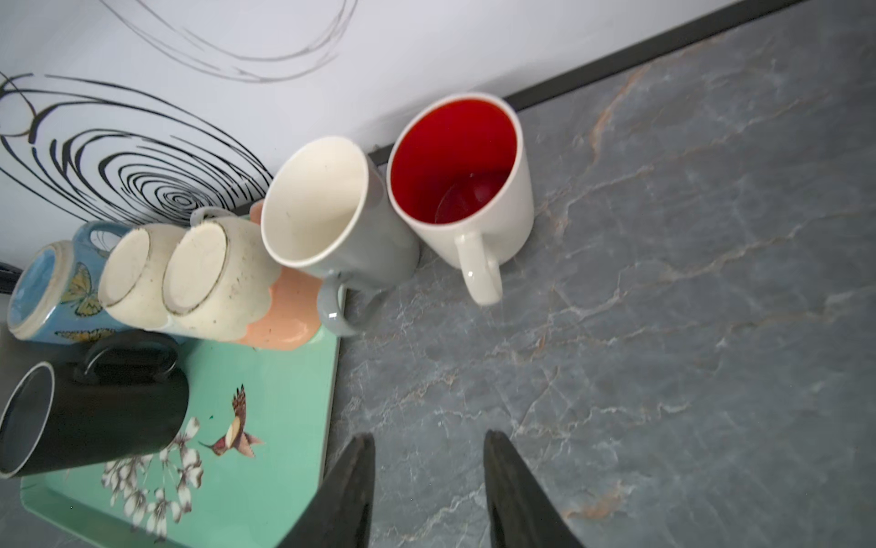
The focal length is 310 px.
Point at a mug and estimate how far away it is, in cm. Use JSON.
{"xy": [336, 210], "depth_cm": 22.7}
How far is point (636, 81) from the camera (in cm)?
23.1
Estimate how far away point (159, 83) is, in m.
0.277
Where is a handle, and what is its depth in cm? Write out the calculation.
Location: (479, 263)
Edge pixels: (470, 232), (490, 304)
Size in the image = sqrt((490 - 470)^2 + (304 - 232)^2) = 75 px
Actual size: about 4.2 cm
Depth = focal length * actual size / size in the image = 310 * 4.2 / 75 = 17.4 cm
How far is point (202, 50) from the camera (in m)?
0.255
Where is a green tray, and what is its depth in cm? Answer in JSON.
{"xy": [251, 499], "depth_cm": 25.4}
